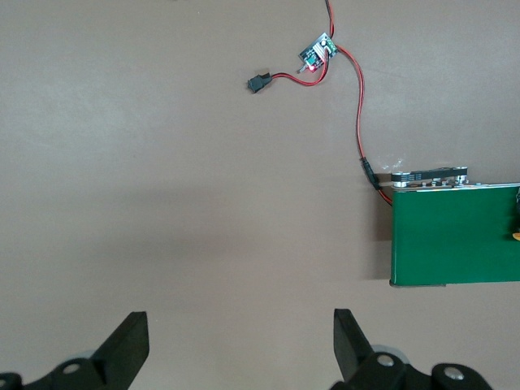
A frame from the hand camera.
I need to line up with the small circuit board at 313,56. How far sideways in cm? Use signs: + is left. -8.8
How far away along the pointing direction is the small circuit board at 313,56 from the gripper fingertips in cm? 34.4
